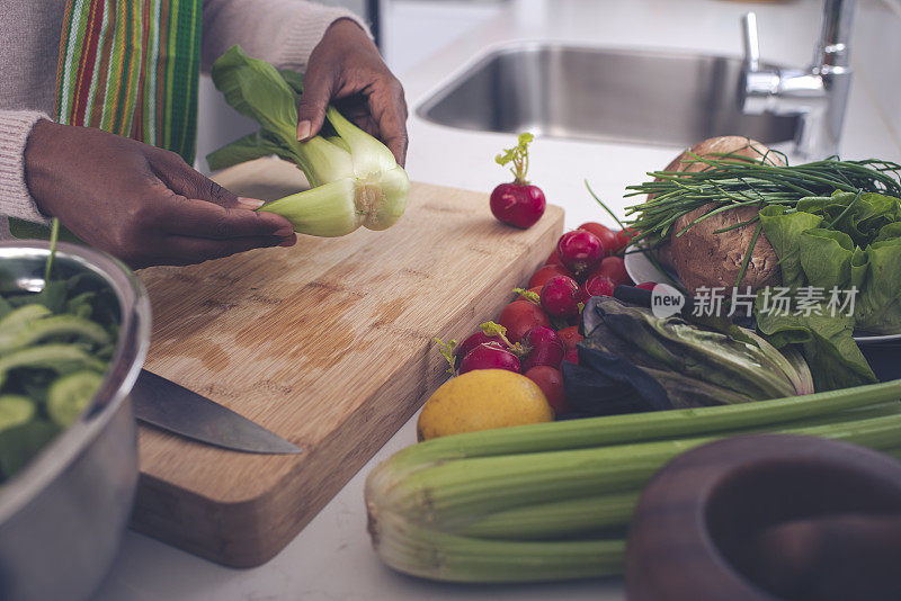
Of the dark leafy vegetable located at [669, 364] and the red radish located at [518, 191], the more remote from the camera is the red radish.
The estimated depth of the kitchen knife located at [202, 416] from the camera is 62.2 centimeters.
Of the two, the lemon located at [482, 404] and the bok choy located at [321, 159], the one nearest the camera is the lemon.
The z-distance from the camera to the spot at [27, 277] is 56.1 centimeters.
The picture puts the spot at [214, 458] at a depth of 59.9 centimeters.
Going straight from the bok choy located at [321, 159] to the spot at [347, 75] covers 10.6 centimeters.
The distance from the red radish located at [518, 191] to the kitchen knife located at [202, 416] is 35.0 centimeters.
